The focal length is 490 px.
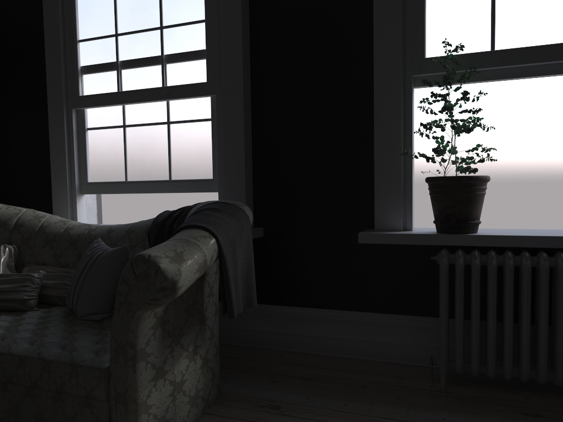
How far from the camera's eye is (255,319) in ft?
12.1

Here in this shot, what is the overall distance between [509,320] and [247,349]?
183 cm

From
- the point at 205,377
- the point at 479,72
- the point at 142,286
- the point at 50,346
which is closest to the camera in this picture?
the point at 142,286

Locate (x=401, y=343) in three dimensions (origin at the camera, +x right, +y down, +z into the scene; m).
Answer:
(0.82, 0.83, 3.31)

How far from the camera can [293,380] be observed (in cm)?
305

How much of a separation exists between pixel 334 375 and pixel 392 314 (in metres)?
0.59

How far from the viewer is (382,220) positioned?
319 centimetres

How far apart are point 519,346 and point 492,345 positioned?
10.0 inches

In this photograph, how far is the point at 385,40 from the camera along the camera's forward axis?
3.10m

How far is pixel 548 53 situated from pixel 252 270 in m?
2.11

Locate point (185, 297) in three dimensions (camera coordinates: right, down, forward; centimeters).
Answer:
(-47, 37, 238)

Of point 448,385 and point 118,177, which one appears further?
point 118,177

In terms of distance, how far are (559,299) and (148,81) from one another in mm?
3203

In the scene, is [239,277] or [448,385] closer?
[239,277]

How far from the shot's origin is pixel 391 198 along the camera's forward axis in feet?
10.4

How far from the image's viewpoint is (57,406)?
7.40 ft

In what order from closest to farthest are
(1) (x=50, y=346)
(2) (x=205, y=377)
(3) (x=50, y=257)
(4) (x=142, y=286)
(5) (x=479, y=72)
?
(4) (x=142, y=286), (1) (x=50, y=346), (2) (x=205, y=377), (5) (x=479, y=72), (3) (x=50, y=257)

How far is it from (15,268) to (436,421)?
303 centimetres

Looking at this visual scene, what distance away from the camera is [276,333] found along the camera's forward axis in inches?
143

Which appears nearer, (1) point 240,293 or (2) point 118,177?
(1) point 240,293

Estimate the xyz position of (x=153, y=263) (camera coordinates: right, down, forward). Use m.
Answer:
(-0.52, 0.17, 1.98)

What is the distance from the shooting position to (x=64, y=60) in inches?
161

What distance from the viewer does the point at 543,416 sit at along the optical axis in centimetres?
252
